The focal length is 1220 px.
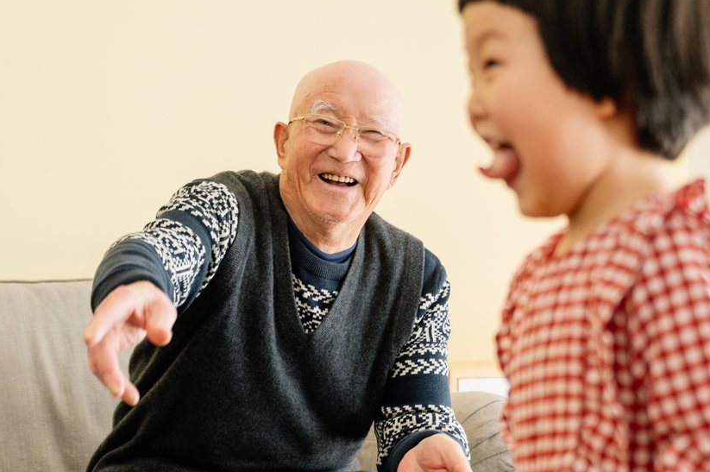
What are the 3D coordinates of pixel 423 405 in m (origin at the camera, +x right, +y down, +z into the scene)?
(0.11, 0.27, 1.95)

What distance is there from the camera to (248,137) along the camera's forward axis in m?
3.00

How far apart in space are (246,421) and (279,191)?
0.39 metres

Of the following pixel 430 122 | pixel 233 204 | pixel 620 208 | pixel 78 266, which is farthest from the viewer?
pixel 430 122

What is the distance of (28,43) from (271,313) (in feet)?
3.60

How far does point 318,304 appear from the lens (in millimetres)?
1954

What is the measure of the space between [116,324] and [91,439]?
1.06 metres

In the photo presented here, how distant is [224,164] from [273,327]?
1116 mm

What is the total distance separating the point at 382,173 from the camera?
199 cm

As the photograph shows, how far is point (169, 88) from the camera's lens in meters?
2.87

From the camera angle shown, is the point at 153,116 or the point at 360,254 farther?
the point at 153,116

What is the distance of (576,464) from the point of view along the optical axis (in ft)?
2.85

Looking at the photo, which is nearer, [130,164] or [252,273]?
[252,273]

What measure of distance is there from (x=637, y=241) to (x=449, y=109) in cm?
258

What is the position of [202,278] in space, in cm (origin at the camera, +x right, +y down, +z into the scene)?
(-23, 6, 181)

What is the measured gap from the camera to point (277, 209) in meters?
1.97

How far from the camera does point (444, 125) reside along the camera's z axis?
3.42 metres

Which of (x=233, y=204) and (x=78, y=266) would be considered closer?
(x=233, y=204)

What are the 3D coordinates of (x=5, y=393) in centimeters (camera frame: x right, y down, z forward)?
(-64, 29, 218)

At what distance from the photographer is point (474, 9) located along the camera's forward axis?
3.15 feet

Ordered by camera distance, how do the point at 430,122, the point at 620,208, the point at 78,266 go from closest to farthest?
1. the point at 620,208
2. the point at 78,266
3. the point at 430,122

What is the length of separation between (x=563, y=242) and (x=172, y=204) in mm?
970

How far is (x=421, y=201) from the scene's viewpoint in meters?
3.36
